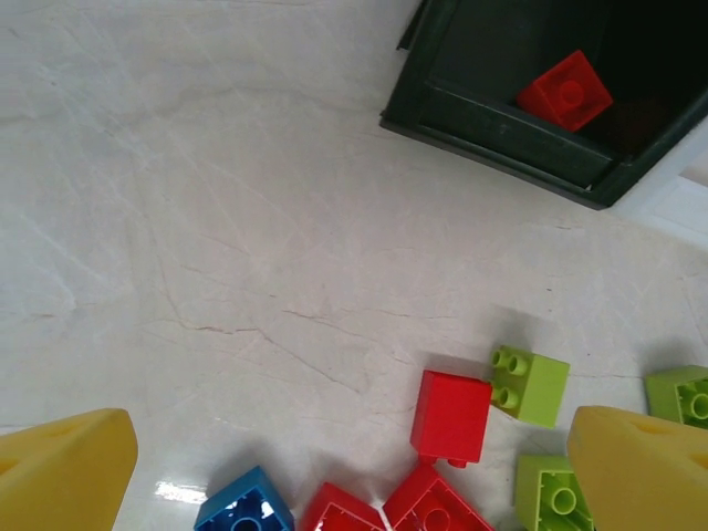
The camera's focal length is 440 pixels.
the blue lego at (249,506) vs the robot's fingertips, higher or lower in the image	lower
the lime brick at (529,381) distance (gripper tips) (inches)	5
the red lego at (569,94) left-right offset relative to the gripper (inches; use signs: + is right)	+4
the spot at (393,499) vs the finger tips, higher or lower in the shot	lower
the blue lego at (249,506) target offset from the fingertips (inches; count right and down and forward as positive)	(-2, +4, +2)
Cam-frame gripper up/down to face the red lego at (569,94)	up
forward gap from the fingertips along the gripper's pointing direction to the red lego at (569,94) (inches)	6
